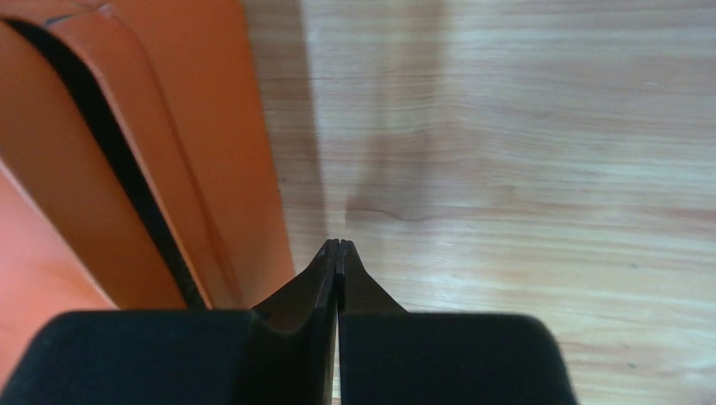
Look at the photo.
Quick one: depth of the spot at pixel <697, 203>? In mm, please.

around 132 mm

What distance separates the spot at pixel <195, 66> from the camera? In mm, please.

around 93 mm

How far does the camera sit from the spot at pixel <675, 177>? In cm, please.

around 12.7 cm

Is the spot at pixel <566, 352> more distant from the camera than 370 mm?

nope

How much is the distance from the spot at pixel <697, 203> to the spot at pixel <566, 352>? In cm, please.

around 10.5 cm

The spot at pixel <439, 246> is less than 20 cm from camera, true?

yep

